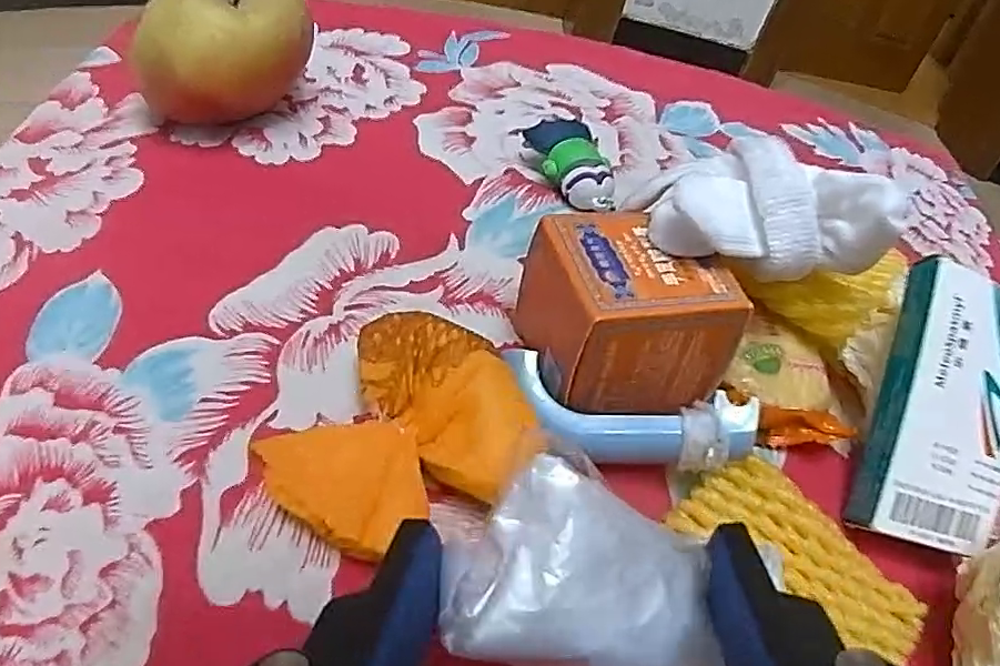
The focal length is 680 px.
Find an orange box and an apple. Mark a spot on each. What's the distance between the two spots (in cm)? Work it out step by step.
Orange box: at (629, 328), depth ≈ 16.9 cm
Apple: at (222, 42), depth ≈ 20.3 cm
Gap across the image ≈ 17.8 cm
Depth gap = 20.3 - 16.9 = 3.4 cm
Straight-line distance = √(gap across the image² + depth gap²) = √(17.8² + 3.4²) = 18.1 cm
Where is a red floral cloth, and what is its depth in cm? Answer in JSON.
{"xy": [31, 513], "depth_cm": 13.1}
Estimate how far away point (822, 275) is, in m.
0.21
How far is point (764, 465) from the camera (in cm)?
19.2
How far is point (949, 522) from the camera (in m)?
0.19
